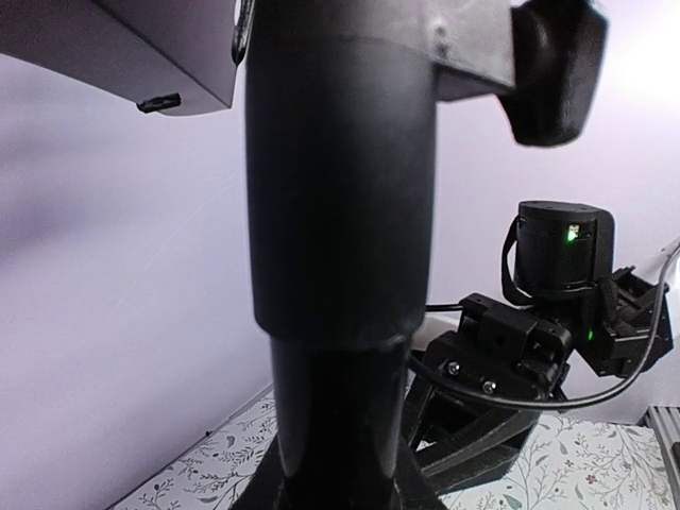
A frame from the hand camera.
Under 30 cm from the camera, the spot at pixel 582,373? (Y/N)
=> N
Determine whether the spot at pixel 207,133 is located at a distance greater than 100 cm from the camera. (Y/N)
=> N
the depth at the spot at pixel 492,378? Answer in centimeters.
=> about 15.3 cm
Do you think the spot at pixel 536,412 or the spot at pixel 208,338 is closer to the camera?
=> the spot at pixel 536,412
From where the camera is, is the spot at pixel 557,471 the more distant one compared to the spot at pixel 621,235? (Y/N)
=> N
